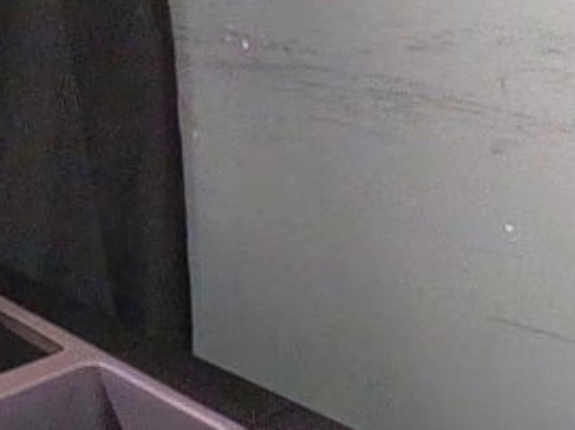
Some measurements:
the spot at (539, 202) distance to camera: 28 in
distance from camera to the spot at (130, 348): 26 in
farther of the spot at (255, 373) and the spot at (404, 236): The spot at (255, 373)
the spot at (497, 267) depth estimate: 30 in
direct distance the spot at (130, 348)–the spot at (446, 15): 15 in
the spot at (419, 337) to the spot at (255, 373) straight line: 10 in
the spot at (446, 15) depth from viewpoint: 29 in
